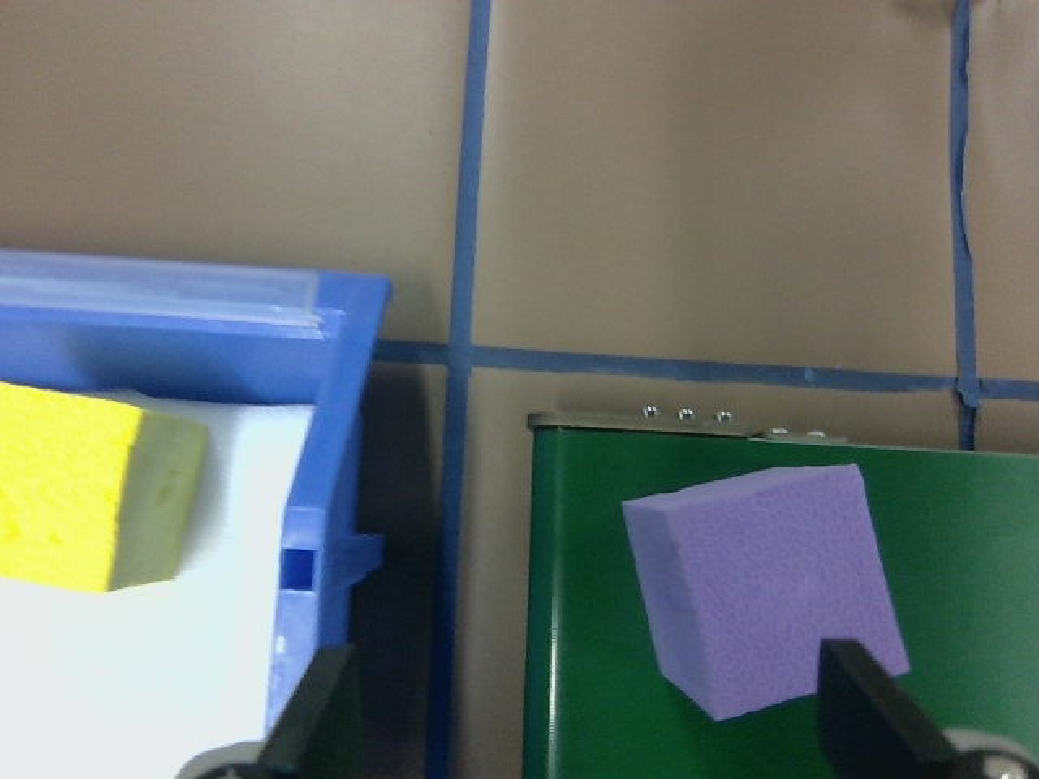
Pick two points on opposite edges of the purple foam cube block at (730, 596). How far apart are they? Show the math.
Physical size ≈ 7.6 cm
Edge pixels: (648, 617), (879, 559)
Apparent size = √((879 − 648)² + (617 − 559)²) = 238 px
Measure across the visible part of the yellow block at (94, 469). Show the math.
Physical size ≈ 5.8 cm
Edge pixels: (74, 587), (106, 400)
Apparent size = √((106 − 74)² + (587 − 400)²) = 190 px
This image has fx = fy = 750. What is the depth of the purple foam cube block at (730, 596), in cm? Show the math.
Depth = focal length × physical size / apparent size = 750 × 7.6 / 238 = 23.9 cm
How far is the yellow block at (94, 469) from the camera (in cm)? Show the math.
Depth = focal length × physical size / apparent size = 750 × 5.8 / 190 = 22.9 cm
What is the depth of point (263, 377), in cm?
29.5
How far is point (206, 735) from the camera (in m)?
0.282
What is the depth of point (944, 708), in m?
0.264
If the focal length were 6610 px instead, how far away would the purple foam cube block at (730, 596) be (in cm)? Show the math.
Depth = focal length × physical size / apparent size = 6610 × 7.6 / 238 = 211.1 cm
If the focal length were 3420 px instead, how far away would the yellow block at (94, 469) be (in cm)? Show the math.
Depth = focal length × physical size / apparent size = 3420 × 5.8 / 190 = 104.4 cm
